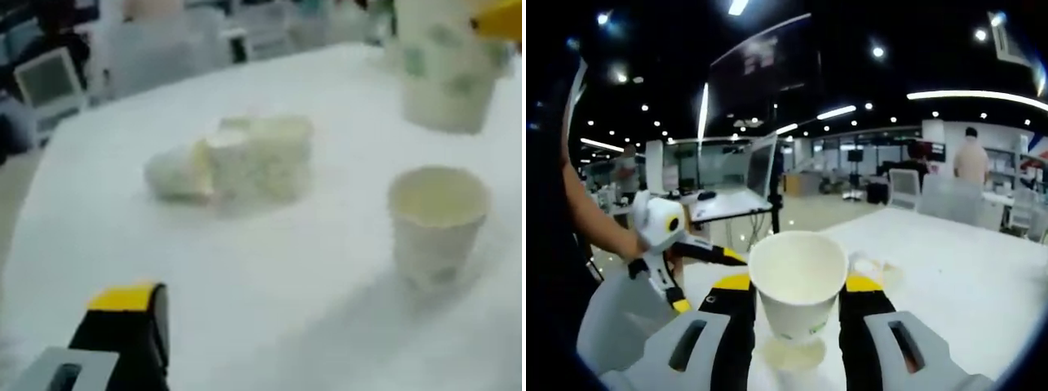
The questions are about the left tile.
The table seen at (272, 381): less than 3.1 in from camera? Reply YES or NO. NO.
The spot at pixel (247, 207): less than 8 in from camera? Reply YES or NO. NO.
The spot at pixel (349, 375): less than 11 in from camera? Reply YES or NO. YES.
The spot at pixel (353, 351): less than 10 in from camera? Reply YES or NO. YES.
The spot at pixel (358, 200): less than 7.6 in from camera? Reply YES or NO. NO.
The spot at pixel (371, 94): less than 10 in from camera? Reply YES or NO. NO.
